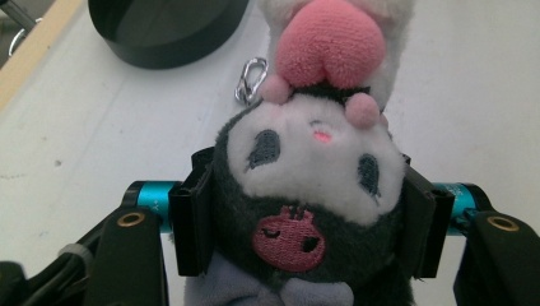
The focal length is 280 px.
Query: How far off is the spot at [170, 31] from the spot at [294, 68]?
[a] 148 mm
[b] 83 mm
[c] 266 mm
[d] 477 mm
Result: c
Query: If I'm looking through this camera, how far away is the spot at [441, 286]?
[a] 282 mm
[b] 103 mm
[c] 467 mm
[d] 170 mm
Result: d
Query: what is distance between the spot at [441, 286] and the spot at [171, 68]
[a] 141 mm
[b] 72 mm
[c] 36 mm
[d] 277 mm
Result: d
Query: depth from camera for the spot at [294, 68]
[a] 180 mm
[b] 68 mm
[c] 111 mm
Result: b
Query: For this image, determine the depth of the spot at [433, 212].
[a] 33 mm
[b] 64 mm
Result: b
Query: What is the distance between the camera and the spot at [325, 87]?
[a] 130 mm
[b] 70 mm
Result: b
